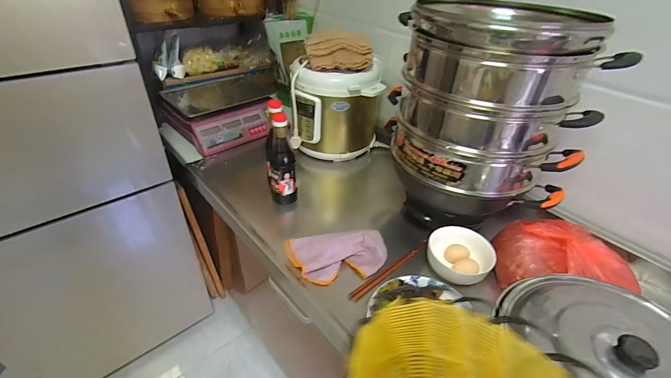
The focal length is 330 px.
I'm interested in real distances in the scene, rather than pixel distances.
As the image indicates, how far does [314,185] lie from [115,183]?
53.56 inches

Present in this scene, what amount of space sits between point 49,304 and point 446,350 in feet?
4.38

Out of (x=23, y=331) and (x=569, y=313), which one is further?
(x=23, y=331)

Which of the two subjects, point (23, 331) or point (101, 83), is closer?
point (23, 331)

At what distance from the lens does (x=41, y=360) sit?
113.0 centimetres

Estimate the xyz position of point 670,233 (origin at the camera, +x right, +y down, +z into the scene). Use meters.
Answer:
(0.674, 0.090, 0.660)

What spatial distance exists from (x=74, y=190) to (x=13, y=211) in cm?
28.4

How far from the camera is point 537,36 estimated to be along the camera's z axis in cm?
50.7

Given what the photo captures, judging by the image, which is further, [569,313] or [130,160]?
[130,160]

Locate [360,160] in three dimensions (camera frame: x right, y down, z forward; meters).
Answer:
(0.079, -0.091, 1.056)

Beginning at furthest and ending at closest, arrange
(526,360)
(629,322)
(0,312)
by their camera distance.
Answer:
(0,312) > (629,322) > (526,360)

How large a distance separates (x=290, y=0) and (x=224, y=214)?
0.82m

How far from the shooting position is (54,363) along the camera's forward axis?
1155 millimetres

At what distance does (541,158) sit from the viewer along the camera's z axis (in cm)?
64.1

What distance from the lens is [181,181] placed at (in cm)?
110.3

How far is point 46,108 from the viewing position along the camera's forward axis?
1.37 metres

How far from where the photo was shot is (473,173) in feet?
2.22

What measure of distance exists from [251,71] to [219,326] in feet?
3.48

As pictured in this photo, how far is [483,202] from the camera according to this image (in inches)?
26.78

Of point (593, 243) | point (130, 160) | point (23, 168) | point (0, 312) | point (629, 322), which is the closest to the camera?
point (629, 322)

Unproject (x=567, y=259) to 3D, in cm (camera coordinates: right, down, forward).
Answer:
(43.7, 13.3, 61.8)

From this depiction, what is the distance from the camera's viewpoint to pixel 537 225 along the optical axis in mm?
682

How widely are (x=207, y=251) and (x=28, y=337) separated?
2.004 ft
